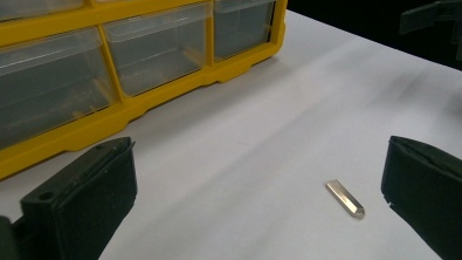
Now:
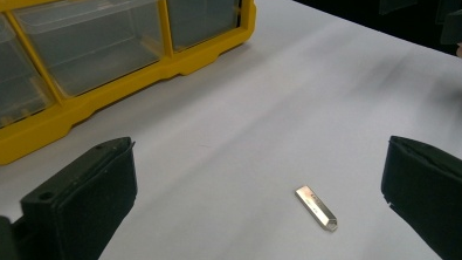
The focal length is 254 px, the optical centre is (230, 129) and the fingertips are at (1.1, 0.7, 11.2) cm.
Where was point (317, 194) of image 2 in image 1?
[346, 186]
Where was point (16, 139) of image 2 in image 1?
[86, 130]
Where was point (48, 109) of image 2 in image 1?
[111, 106]
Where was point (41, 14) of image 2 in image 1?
[122, 27]
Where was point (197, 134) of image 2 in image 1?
[235, 133]
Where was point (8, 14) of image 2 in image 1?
[99, 26]
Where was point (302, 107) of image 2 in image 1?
[328, 113]
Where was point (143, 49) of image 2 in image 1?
[186, 59]
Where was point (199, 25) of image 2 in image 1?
[235, 39]
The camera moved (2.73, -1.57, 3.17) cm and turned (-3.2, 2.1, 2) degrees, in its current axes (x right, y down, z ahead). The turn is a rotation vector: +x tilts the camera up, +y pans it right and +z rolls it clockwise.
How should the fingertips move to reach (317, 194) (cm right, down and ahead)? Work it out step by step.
Match in image 1: (346, 186)
Lens distortion: small
Without the rotation = (346, 186) rotated by (3.2, -2.1, -2) degrees = (335, 167)
Parallax in y = 167 − 194 = -27 px
Pixels from centre = 167 − 129 = 38 px
Depth = (focal length × move down − pixels from centre × move ahead) ÷ parallax = (254 × (-1.57) − 38 × 3.17) ÷ (-27) = (-398.78 − 120.46) ÷ (-27) = -519.24 ÷ (-27) = 19.2 cm
Right of the camera = (x − centre x) × depth ÷ focal length = (317 − 230) × 19.2 ÷ 254 = 6.6 cm
Down from the camera = (y − centre y) × depth ÷ focal length = (194 − 129) × 19.2 ÷ 254 = 4.9 cm
Offset = (right, down, depth) − fingertips = (6.6, 4.9, 19.2) − (1.1, 0.7, 11.2) = (5.5, 4.2, 8.0) cm
Would closing now pinch that exact spot? no
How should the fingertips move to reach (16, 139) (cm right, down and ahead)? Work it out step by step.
Match in image 1: (86, 130)
Lens distortion: small
Without the rotation = (86, 130) rotated by (3.2, -2.1, -2) degrees = (73, 121)
Parallax in x = 73 − 16 = 57 px
Pixels from centre = 73 − 230 = -157 px
Depth = (focal length × move right − pixels from centre × move ahead) ÷ parallax = (254 × 2.73 − (-157) × 3.17) ÷ 57 = (693.42 − (-497.69)) ÷ 57 = 1191.11 ÷ 57 = 20.9 cm
Right of the camera ≈ -17.8 cm
Down from the camera ≈ 0.9 cm
Offset = (right, down, depth) − fingertips = (-17.8, 0.9, 20.9) − (1.1, 0.7, 11.2) = (-18.9, 0.2, 9.7) cm
Would closing now pinch that exact spot? no
